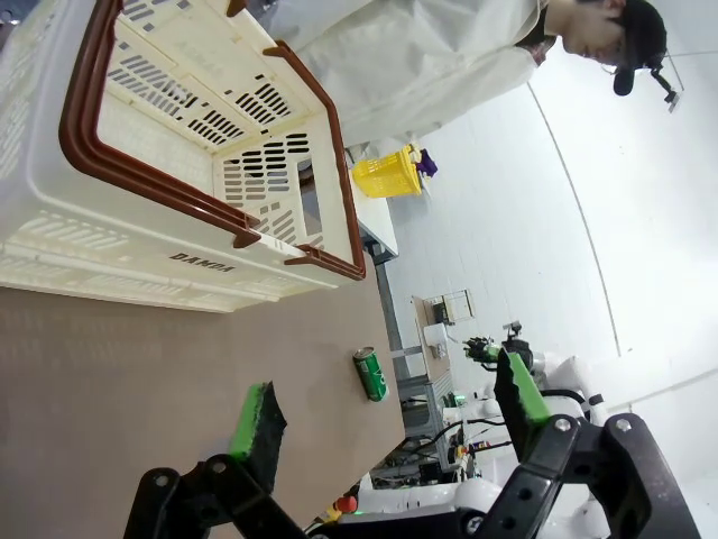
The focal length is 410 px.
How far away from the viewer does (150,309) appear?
15.73 inches

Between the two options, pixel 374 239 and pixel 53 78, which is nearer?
pixel 53 78

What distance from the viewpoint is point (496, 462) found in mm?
3152

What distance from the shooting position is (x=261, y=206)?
0.532 m

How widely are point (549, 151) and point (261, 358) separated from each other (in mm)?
4969

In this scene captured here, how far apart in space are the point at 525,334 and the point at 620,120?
3.014 metres

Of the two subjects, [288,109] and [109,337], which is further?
[288,109]

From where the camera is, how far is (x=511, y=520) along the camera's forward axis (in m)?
0.076

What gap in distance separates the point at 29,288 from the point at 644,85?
607.5 centimetres

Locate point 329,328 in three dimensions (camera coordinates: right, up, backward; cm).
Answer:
(-6.4, -10.9, -85.2)

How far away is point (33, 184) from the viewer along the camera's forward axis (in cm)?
13.5

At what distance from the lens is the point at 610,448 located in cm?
9.2

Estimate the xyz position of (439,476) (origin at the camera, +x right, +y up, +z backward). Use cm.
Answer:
(57.6, -144.6, -266.6)

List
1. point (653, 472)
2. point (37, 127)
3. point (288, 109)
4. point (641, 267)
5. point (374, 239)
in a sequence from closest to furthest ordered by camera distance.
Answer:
point (653, 472) < point (37, 127) < point (288, 109) < point (374, 239) < point (641, 267)

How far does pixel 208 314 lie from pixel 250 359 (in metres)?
0.103

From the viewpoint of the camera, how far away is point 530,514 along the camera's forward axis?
0.074 metres

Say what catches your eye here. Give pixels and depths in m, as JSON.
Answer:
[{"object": "green can", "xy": [368, 373], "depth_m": 0.942}, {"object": "Shopping basket", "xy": [191, 170], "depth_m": 0.515}]

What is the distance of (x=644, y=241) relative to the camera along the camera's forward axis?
397.3 centimetres
